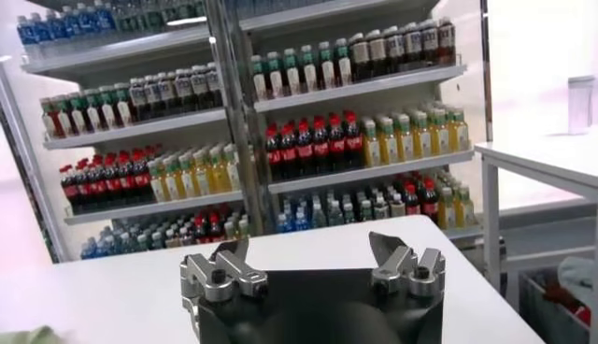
1. What is the range offset of the spot at column 325, row 212 behind the spot at column 35, row 268? Answer in m. Roughly is fine.
The spot at column 325, row 212 is farther by 0.7 metres.
2. Can you tell how much farther the camera is from the spot at column 542, row 45 than from the spot at column 552, row 278? Answer in m. Roughly is fine.
Roughly 0.4 metres.
3. Can you estimate how far the spot at column 343, row 59 is from the spot at column 325, row 212? Answer in m. Roughly is fine.
About 0.7 metres, straight-line.
4. Find the depth of the spot at column 343, row 59. Answer in m. Roughly is fine.
Roughly 1.3 metres.
5. Need depth of the spot at column 105, row 121 from the camera. Answer in m. Roughly is fine.
Roughly 1.4 metres from the viewpoint.
6. Give an estimate of the distance between the spot at column 35, row 268 and the spot at column 7, row 131. Answer in m. Roughly is fine.
roughly 0.9 metres
7. Estimate the camera's range to the spot at column 7, row 131. Answer in m. Roughly is fine.
Looks like 1.3 metres.
8. The spot at column 105, row 121 to the spot at column 542, row 45, how far? Answer in m. Roughly is fine.
About 2.2 metres apart.
